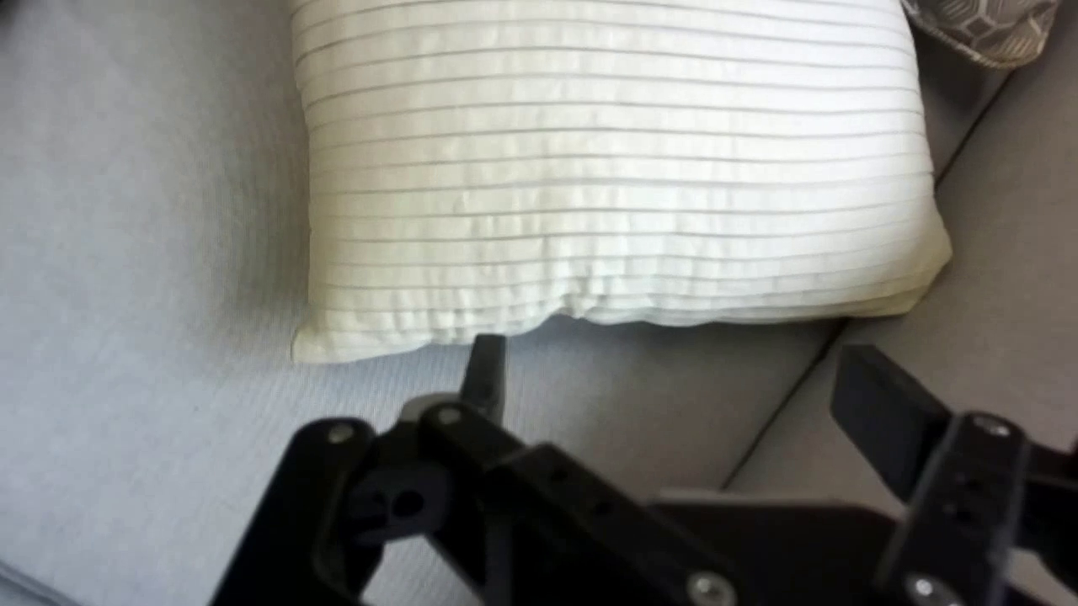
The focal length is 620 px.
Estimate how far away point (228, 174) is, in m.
0.399
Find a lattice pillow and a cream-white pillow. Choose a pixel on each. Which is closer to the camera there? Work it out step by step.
Lattice pillow: at (987, 26), depth ~ 43.9 cm
Cream-white pillow: at (610, 186), depth ~ 33.1 cm
Compare the depths: 33.1 < 43.9
Closer to the camera: cream-white pillow
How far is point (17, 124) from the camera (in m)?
0.384
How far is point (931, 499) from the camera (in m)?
0.088
